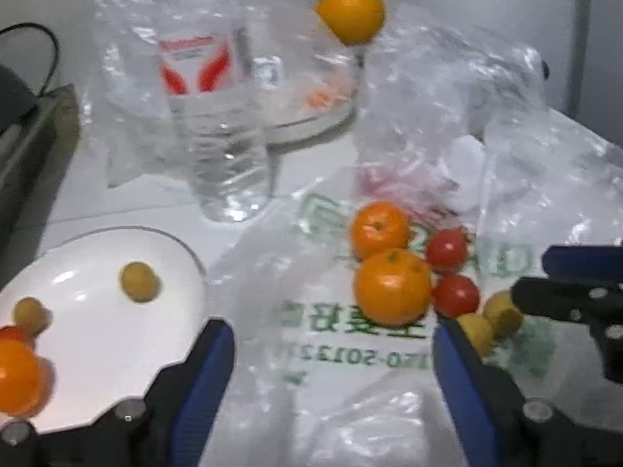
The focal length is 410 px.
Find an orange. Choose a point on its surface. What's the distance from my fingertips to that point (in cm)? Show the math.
Where the fingertips would meet: pixel (328, 333), depth: about 13.1 cm
Orange: pixel (391, 284), depth: about 21.6 cm
Forward = object depth - fingertip depth = 21.6 - 13.1 = 8.5 cm
Right of the fingertips: about 3.3 cm
Down from the fingertips: about -0.4 cm
Total distance = sqrt(forward^2 + right^2 + down^2) = sqrt(8.5^2 + 3.3^2 + (-0.4)^2) = 9.1 cm
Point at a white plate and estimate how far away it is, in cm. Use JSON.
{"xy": [105, 345], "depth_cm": 22.5}
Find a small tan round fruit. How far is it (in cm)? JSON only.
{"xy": [139, 281], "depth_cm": 24.3}
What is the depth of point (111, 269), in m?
0.27
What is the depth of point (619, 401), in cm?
16.6
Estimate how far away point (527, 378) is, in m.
0.19
